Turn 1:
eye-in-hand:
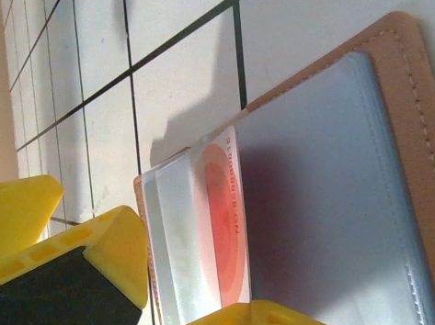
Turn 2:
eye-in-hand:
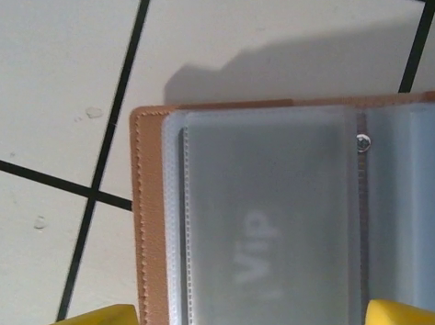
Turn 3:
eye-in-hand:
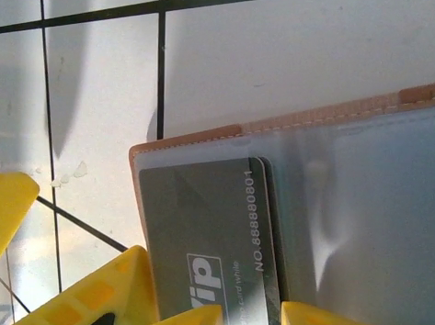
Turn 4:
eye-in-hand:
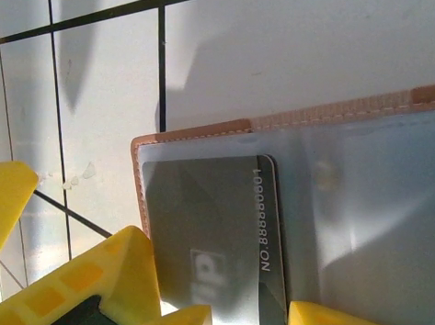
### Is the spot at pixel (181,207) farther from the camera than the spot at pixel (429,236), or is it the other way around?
The spot at pixel (181,207)

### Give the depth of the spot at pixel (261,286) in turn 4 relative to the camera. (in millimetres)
Around 94 mm

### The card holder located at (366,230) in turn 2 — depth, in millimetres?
Around 118 mm

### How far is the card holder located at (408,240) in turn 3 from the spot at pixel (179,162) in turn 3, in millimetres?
Around 67 mm

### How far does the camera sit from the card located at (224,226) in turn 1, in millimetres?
Around 125 mm

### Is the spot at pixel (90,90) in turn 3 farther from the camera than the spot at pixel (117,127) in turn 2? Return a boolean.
True

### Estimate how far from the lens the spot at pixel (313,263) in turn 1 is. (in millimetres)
Around 105 mm

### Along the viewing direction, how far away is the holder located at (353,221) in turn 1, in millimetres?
Around 91 mm

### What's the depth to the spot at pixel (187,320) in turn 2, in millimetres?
Around 123 mm

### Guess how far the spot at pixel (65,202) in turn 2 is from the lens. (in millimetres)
Around 144 mm

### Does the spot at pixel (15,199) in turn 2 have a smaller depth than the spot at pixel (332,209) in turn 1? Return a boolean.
False

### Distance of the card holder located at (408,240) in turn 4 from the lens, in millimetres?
Around 70 mm

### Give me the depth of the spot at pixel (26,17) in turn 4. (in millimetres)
Around 225 mm

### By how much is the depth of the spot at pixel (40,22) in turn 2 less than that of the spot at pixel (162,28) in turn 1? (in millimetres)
34 mm

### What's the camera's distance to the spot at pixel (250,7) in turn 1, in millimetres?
Around 129 mm

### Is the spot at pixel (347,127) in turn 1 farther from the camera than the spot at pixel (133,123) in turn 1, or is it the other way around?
The spot at pixel (133,123) in turn 1

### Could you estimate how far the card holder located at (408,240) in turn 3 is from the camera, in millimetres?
Around 73 mm

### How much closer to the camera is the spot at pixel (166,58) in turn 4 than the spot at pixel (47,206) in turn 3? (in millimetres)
96 mm

